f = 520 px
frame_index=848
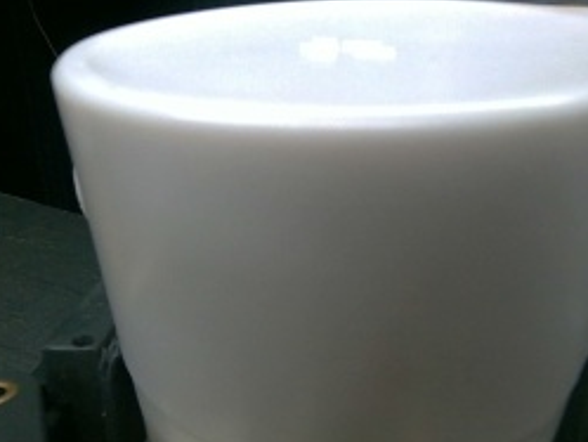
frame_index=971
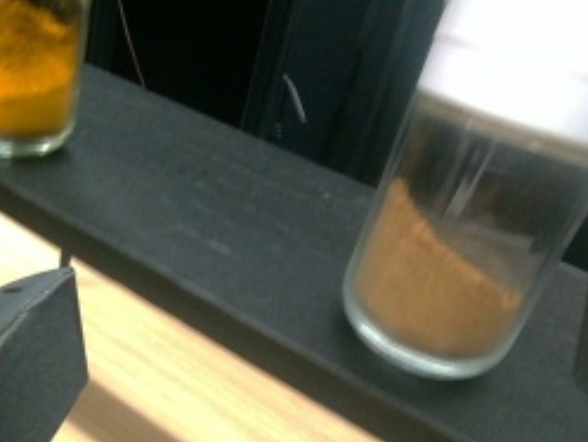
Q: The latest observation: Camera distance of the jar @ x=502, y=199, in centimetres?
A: 13.6 centimeters
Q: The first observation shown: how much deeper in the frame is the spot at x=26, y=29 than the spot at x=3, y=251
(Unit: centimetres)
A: 84.3 centimeters
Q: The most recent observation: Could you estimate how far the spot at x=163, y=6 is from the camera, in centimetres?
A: 124.8 centimeters
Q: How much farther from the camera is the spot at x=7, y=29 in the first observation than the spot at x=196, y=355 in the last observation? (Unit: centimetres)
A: 71.8 centimeters
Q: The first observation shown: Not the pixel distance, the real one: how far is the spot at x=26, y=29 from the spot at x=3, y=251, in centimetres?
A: 103.6 centimeters
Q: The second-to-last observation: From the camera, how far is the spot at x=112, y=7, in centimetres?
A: 116.8 centimeters
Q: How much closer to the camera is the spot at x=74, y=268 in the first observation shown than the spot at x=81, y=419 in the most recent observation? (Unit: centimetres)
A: 4.3 centimeters
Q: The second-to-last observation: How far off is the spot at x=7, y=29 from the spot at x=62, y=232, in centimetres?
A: 104.0 centimeters
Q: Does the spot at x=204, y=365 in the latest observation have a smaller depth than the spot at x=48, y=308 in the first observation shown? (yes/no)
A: no
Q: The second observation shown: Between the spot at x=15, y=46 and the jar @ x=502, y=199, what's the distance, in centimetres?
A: 17.1 centimeters
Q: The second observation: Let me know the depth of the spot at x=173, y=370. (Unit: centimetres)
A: 36.3 centimeters
